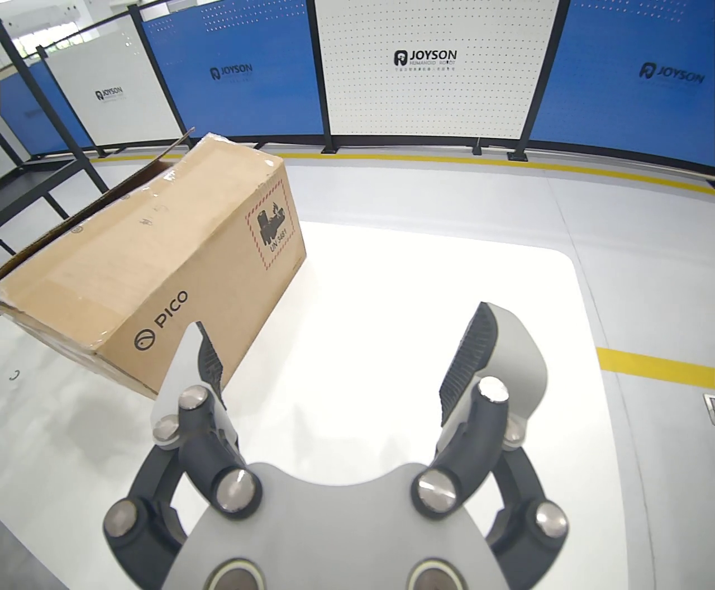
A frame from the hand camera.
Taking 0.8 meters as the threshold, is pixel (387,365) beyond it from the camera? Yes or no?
no
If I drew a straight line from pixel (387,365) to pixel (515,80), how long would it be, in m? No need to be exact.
Around 2.31 meters.
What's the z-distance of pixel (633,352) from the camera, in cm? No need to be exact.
Roughly 99 centimeters.
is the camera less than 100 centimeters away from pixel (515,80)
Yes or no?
no
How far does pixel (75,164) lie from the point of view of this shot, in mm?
The camera is 666 millimeters from pixel (75,164).
